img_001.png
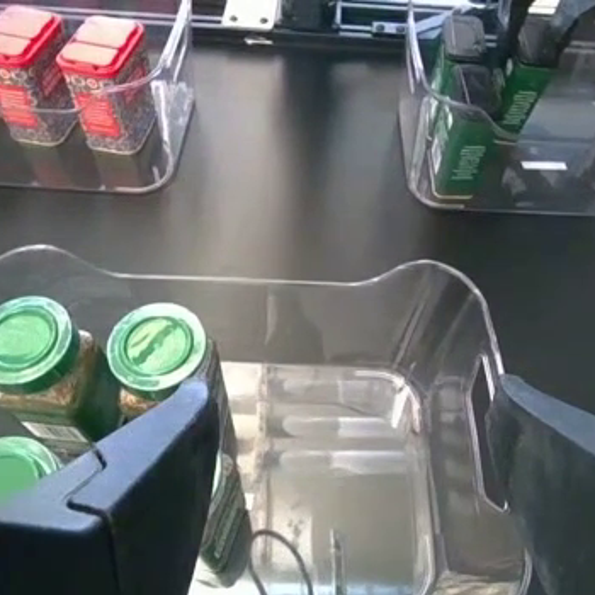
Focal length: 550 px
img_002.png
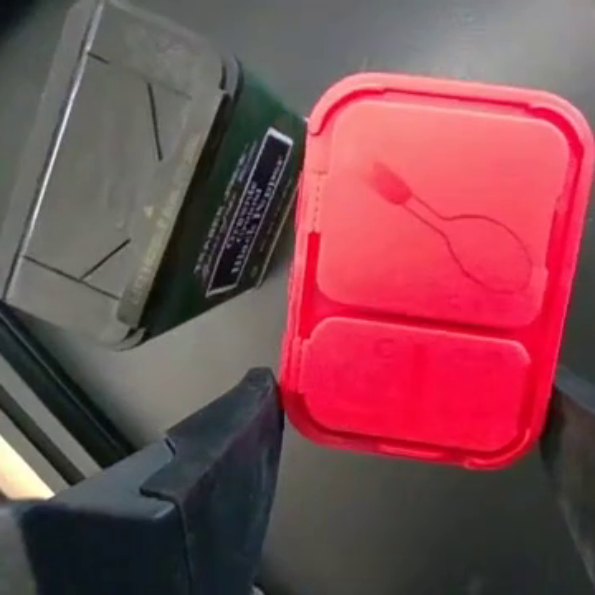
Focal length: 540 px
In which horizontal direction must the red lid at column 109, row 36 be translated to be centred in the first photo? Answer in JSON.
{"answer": "right"}
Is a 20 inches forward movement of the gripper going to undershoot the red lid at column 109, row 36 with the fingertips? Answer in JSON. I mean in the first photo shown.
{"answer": false}
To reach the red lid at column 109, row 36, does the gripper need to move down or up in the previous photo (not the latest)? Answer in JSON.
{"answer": "up"}
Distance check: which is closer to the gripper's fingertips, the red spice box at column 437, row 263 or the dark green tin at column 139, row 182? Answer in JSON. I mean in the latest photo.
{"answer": "red spice box"}
